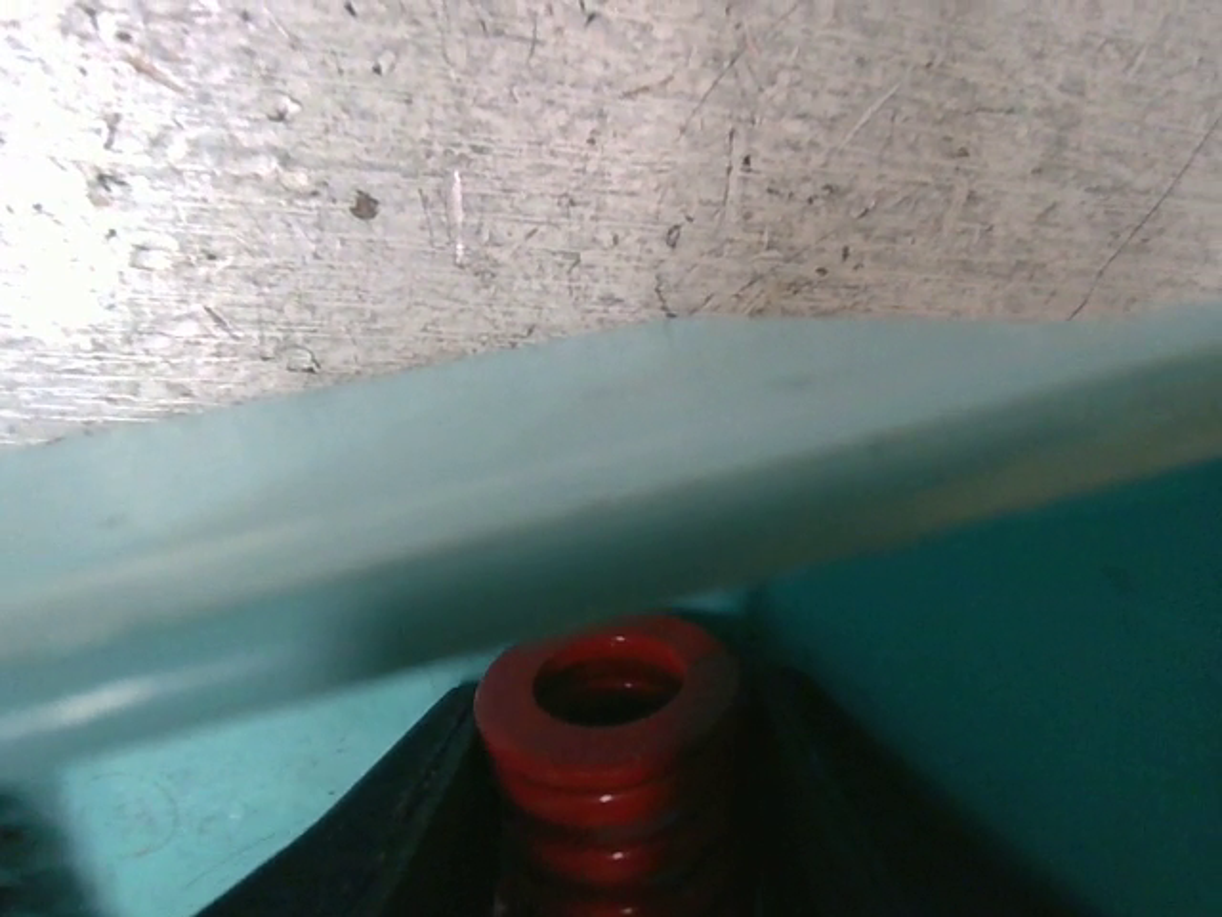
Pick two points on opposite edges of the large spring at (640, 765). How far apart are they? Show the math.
Actual size: about 2.5 cm
Endpoints: (494, 767), (734, 765)
Size in pixels = sqrt((734 - 494)^2 + (767 - 765)^2) = 240 px
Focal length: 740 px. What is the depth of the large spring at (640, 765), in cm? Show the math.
Depth = focal length * actual size / size in pixels = 740 * 2.5 / 240 = 7.7 cm
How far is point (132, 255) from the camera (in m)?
0.07
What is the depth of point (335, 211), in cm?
7.6
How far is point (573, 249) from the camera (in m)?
0.08
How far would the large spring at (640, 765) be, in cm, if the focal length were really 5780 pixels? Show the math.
Depth = focal length * actual size / size in pixels = 5780 * 2.5 / 240 = 60.2 cm
